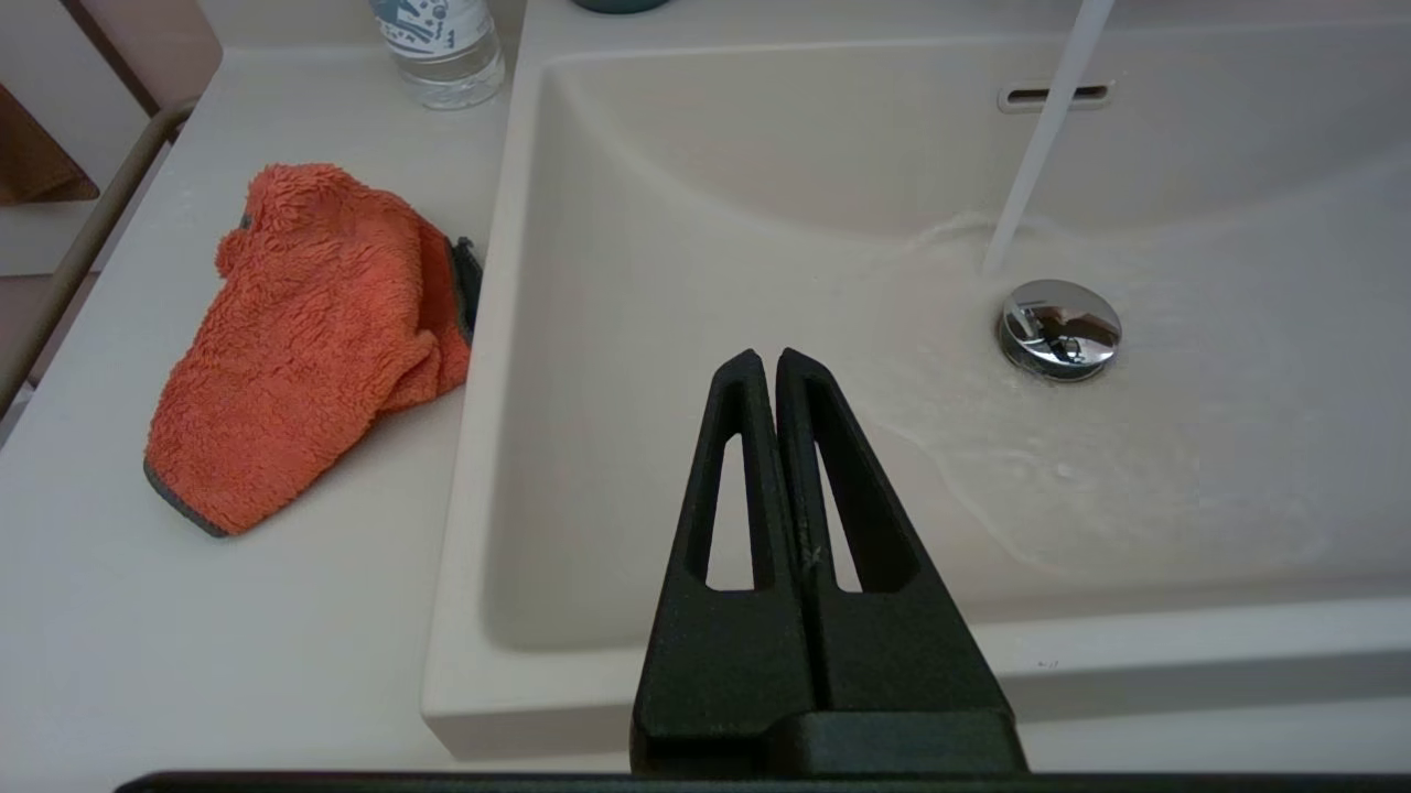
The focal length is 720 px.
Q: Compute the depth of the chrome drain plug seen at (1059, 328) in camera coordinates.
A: 418 mm
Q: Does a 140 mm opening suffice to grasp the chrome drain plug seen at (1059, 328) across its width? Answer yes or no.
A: Yes
